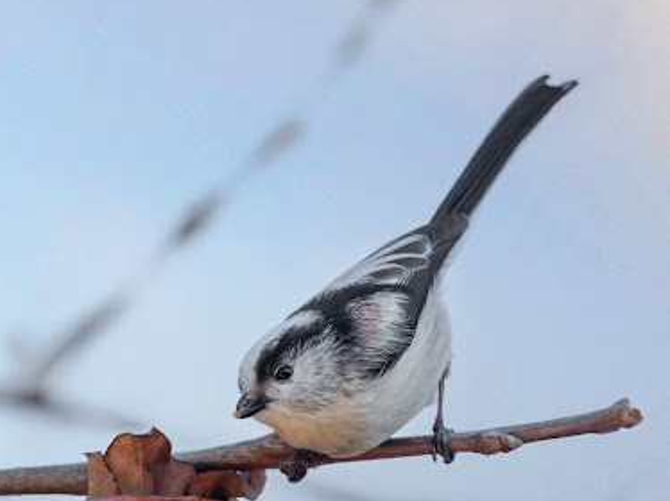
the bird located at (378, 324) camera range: 17.7 inches
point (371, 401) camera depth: 16.9 inches
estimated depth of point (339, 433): 16.3 inches
